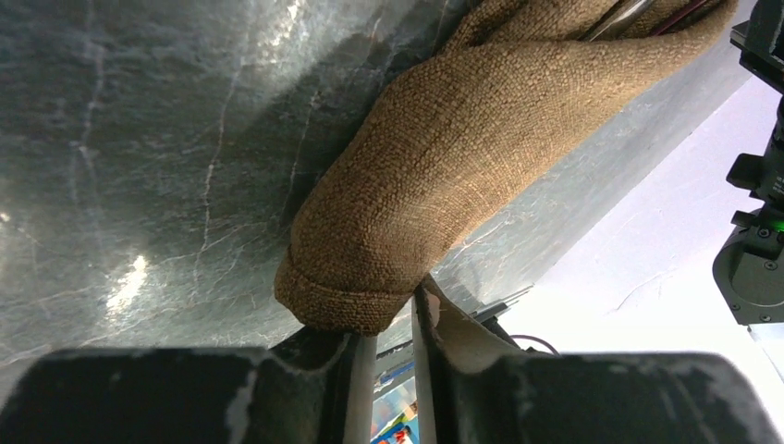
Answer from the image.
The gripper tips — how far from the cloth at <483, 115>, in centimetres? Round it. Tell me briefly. The distance separating the cloth at <483, 115> from the fingertips is 8 cm.
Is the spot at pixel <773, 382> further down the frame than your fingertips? Yes.
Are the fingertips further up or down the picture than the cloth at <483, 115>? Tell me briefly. In the picture, the fingertips appear further down.
